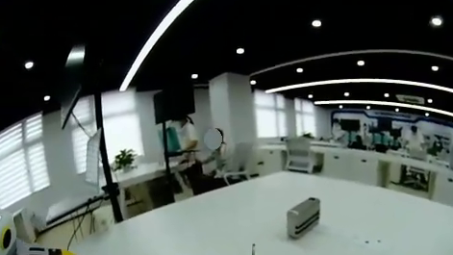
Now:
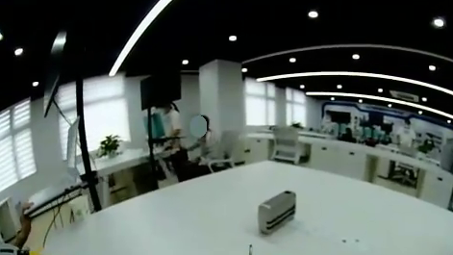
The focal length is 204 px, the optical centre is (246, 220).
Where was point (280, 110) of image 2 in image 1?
[290, 120]
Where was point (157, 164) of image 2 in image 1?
[173, 177]
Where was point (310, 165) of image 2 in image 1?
[324, 175]
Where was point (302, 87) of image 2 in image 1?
[310, 96]
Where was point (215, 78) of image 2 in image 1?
[226, 91]
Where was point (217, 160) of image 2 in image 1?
[232, 172]
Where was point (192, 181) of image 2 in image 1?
[212, 192]
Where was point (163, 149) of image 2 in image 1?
[179, 162]
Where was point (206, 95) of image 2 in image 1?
[217, 109]
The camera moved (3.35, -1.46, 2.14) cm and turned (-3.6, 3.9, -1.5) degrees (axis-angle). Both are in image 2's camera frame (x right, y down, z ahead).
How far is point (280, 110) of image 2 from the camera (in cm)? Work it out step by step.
Match in image 1: (290, 120)
Lens distortion: too large to triangulate
Estimated depth ≈ 548.0 cm
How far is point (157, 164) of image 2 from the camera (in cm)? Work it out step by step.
Match in image 1: (173, 177)
Lens distortion: too large to triangulate
Estimated depth ≈ 206.8 cm
